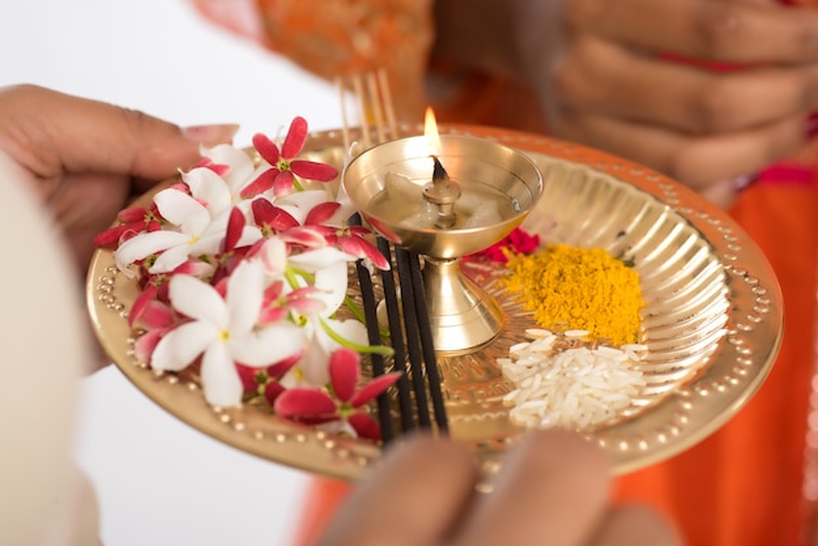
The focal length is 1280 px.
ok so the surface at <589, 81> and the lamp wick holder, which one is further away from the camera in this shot the surface at <589, 81>
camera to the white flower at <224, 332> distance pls 40.8 centimeters
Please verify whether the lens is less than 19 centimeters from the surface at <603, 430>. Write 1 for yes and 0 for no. 0
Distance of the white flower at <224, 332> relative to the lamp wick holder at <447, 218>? 9.0 centimeters
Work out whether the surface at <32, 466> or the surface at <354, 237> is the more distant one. the surface at <354, 237>
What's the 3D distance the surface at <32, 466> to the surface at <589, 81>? 41.8 centimeters
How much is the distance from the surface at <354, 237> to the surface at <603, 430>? 11.0 centimeters
